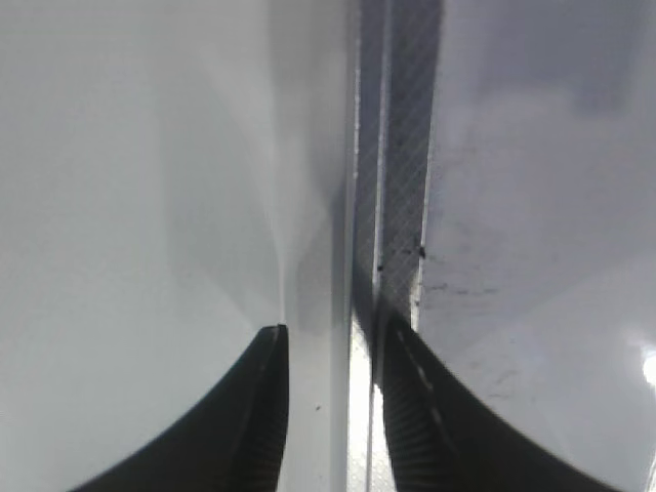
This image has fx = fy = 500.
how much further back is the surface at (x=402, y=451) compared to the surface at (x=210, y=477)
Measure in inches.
1.4
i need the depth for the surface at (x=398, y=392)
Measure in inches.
4.0
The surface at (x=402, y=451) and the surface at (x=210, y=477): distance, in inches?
1.9
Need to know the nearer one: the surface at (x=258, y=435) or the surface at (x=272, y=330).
surface at (x=258, y=435)
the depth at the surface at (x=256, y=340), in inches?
4.2
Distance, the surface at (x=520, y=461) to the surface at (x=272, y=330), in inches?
2.3
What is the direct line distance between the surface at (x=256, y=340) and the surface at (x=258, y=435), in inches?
1.1
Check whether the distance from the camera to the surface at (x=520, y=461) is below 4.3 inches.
Yes.
